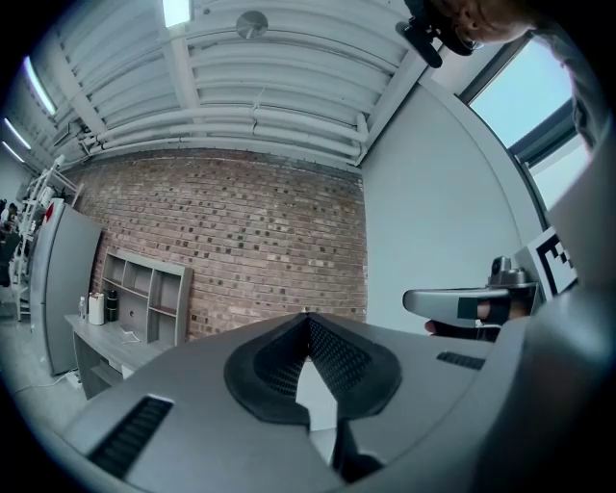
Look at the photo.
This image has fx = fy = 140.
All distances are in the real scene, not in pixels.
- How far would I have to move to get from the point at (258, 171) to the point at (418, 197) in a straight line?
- 4.3 feet
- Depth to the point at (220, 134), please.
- 3.4 feet
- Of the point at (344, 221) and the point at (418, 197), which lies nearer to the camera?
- the point at (418, 197)
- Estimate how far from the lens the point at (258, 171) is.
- 3.9 feet
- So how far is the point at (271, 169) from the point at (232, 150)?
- 1.6 feet
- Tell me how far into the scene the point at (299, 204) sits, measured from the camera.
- 4.0 feet
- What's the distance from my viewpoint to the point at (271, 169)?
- 4.1 feet
